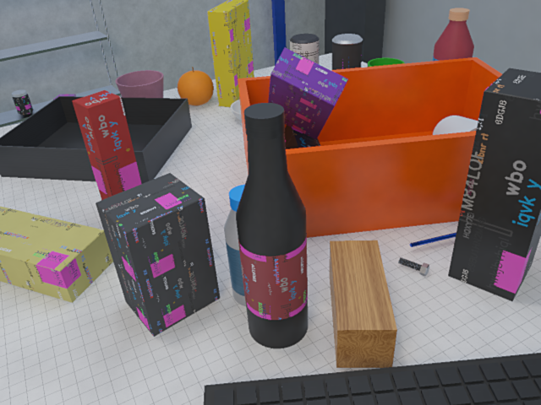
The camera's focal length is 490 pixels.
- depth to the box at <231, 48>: 0.899 m
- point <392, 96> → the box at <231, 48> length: 0.313 m
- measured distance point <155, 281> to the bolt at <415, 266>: 0.280 m
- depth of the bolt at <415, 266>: 0.541 m
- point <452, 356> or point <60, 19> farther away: point <60, 19>
